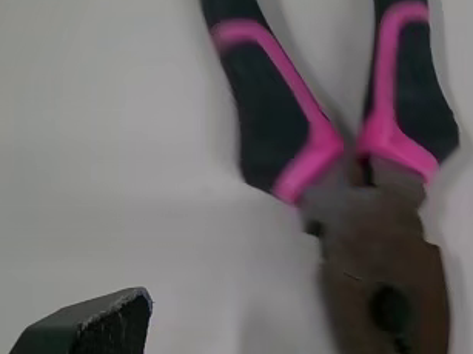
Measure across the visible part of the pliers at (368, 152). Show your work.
Physical span ≈ 5.0 cm
Opposite edges: (246, 180), (458, 133)
Span in the image = √((458 - 246)² + (180 - 133)²) = 217 px
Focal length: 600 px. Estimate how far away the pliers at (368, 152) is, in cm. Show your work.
Depth = focal length × physical span / span in the image = 600 × 5.0 / 217 = 13.8 cm
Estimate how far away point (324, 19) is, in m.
0.160
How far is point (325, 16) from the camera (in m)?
0.160
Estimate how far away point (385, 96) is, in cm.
13.6
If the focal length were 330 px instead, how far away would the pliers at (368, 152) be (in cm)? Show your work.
Depth = focal length × physical span / span in the image = 330 × 5.0 / 217 = 7.6 cm
